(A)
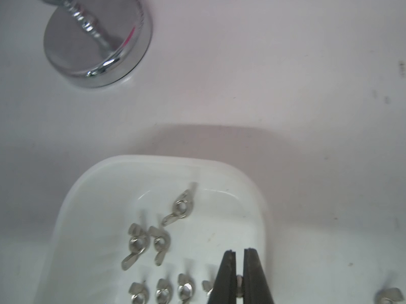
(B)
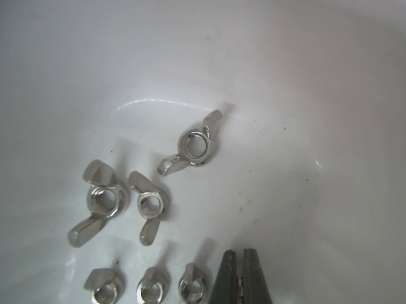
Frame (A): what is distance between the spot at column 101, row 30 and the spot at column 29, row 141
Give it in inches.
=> ~6.3 inches.
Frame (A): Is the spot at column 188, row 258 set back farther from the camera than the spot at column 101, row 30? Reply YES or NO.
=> NO.
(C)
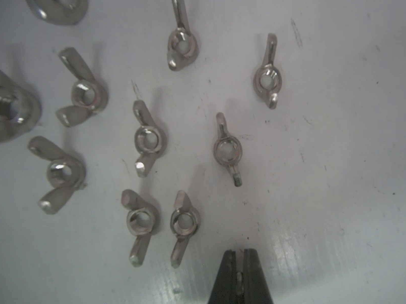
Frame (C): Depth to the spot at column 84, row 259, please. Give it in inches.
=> ~3.9 inches.
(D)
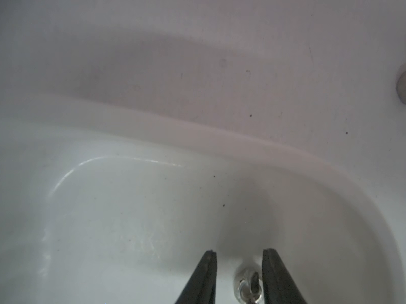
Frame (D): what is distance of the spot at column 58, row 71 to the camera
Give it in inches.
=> ~3.8 inches.
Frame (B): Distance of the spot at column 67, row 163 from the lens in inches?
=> ~3.6 inches.
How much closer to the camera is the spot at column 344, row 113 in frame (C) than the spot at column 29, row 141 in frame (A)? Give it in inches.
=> 6.0 inches.
